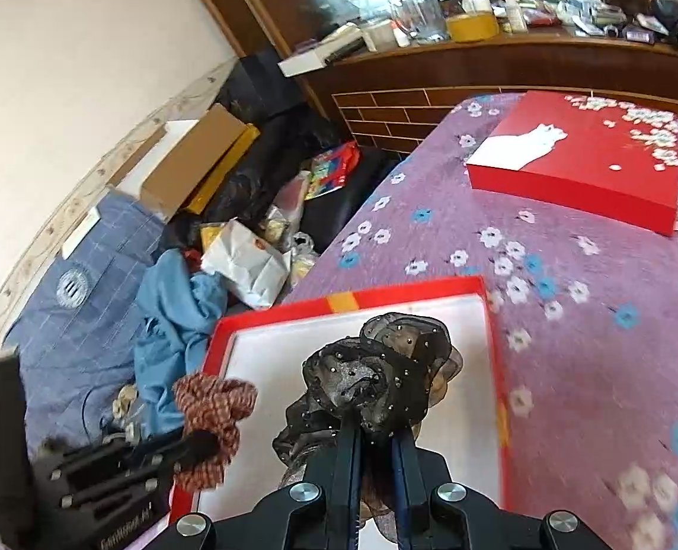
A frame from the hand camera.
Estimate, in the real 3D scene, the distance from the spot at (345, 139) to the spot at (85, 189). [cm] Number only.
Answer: 100.2
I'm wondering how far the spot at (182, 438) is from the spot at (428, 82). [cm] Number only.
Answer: 85.6
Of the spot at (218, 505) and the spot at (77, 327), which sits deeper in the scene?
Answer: spot at (77, 327)
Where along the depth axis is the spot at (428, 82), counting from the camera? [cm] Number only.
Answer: 76.4
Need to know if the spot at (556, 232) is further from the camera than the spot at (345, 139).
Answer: no
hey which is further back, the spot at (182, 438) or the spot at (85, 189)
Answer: spot at (85, 189)
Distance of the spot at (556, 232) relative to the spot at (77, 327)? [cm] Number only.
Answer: 128.2
